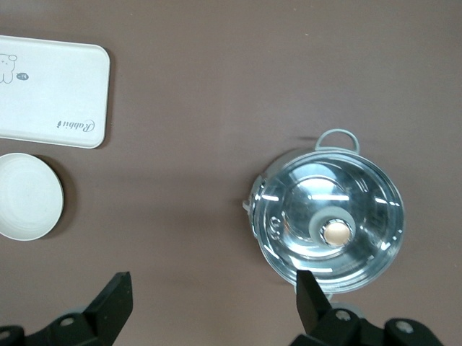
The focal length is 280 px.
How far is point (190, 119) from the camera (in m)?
0.595
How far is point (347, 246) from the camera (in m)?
0.531
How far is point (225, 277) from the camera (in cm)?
62.3
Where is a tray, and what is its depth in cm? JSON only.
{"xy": [50, 94], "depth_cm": 61.3}
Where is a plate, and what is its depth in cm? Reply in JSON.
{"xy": [25, 197], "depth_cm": 63.7}
